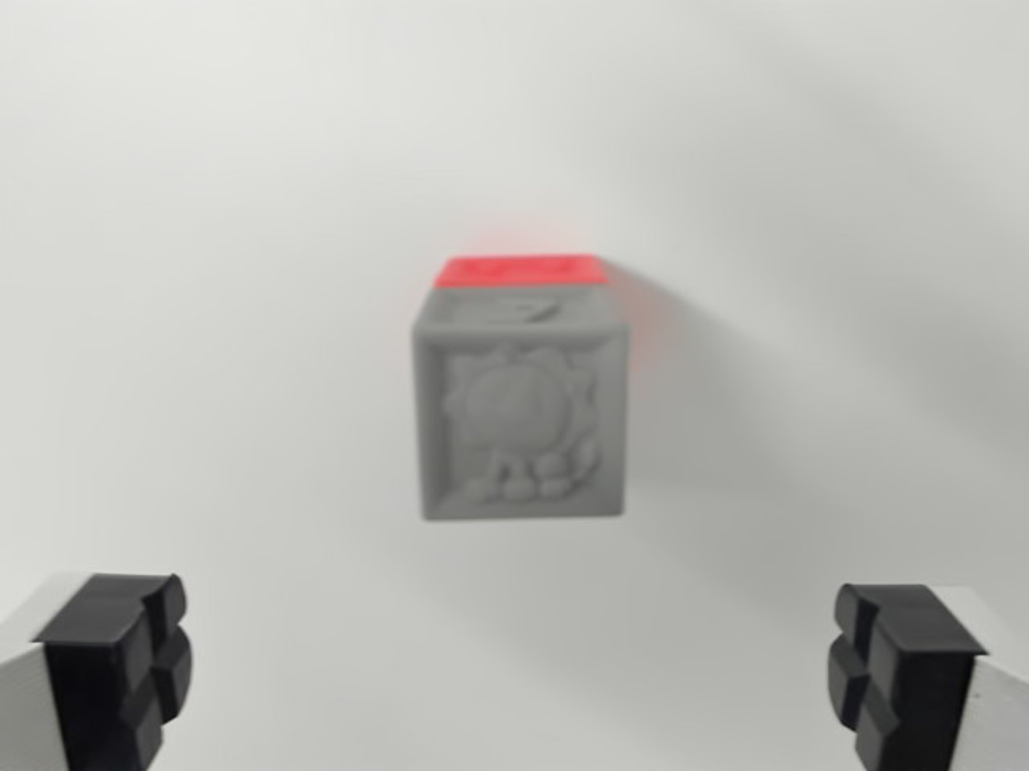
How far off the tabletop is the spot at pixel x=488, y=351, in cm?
10.0
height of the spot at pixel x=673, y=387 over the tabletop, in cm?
0.0
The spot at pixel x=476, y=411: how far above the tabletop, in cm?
10.2
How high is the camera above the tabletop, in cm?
30.1
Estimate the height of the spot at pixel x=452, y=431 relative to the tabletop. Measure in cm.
10.2
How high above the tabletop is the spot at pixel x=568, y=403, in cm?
10.2
